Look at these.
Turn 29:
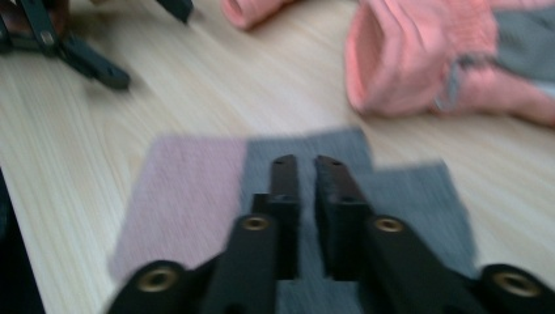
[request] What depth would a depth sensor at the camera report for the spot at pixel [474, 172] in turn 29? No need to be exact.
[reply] 15 centimeters.
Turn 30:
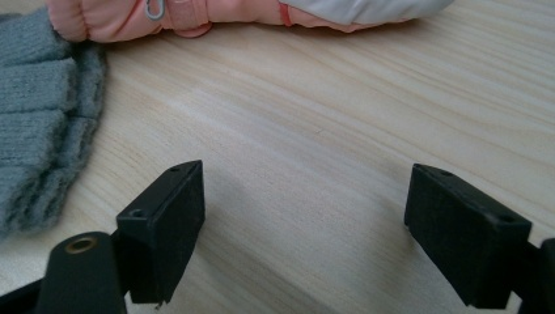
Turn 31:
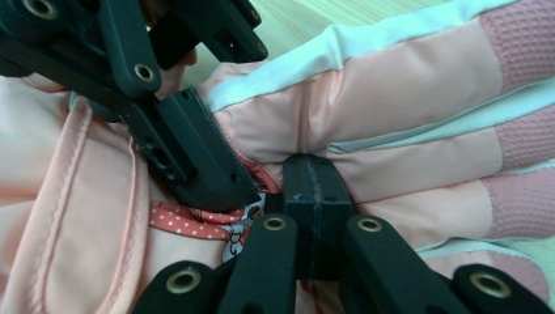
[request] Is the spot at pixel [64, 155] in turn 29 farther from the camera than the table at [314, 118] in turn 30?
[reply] Yes.
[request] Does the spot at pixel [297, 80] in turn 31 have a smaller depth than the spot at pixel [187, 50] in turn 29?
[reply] Yes.
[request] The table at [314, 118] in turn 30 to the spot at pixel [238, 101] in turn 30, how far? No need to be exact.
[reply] 4 centimeters.
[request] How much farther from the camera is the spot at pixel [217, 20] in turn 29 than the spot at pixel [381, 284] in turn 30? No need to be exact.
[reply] 14 centimeters.
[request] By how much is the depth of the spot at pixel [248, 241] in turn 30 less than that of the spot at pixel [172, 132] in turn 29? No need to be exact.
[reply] 8 centimeters.
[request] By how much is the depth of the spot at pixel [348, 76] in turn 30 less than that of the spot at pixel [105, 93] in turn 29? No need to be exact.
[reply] 7 centimeters.
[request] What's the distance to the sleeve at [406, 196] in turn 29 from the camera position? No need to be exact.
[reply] 13 centimeters.
